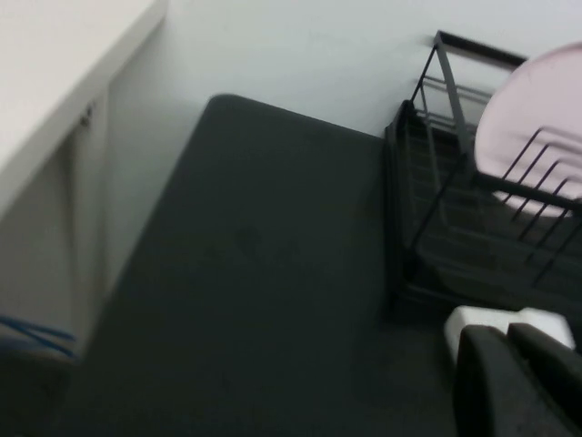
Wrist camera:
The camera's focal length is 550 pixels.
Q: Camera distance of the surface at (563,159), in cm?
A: 61
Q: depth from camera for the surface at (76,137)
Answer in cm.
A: 79
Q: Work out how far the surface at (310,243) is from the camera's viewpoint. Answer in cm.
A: 52
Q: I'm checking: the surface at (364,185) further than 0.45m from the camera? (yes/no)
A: Yes.
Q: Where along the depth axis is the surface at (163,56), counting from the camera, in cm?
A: 74
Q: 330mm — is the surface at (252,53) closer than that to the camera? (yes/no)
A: No.
